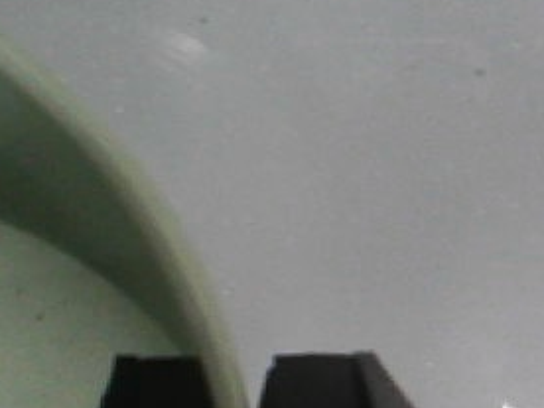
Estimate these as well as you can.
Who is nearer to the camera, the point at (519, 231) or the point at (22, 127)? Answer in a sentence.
Of the point at (519, 231) and the point at (22, 127), the shallower in depth is the point at (22, 127).
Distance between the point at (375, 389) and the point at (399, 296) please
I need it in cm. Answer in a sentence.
The point at (375, 389) and the point at (399, 296) sit about 6.6 cm from each other.
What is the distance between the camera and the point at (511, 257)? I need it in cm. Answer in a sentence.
The point at (511, 257) has a depth from the camera of 16.7 cm.
